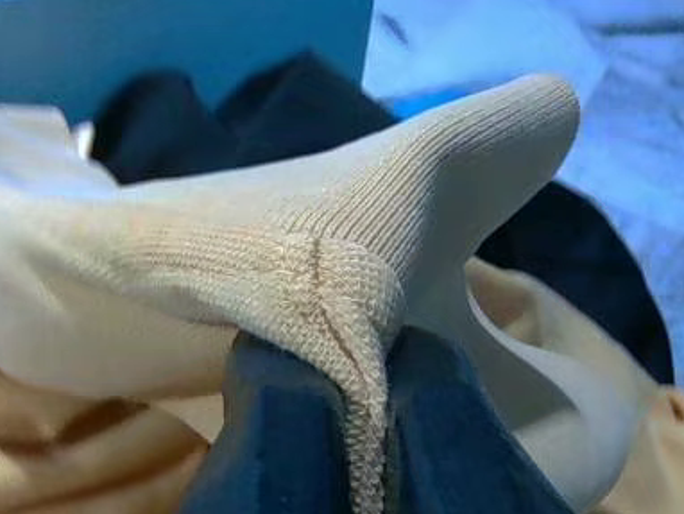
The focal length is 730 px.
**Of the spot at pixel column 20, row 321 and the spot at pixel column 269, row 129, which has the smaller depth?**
spot at pixel column 20, row 321

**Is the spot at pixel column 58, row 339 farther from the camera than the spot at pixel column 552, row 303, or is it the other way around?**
spot at pixel column 552, row 303

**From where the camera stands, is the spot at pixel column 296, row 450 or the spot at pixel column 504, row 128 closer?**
spot at pixel column 296, row 450

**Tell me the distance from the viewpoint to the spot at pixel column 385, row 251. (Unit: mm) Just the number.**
84

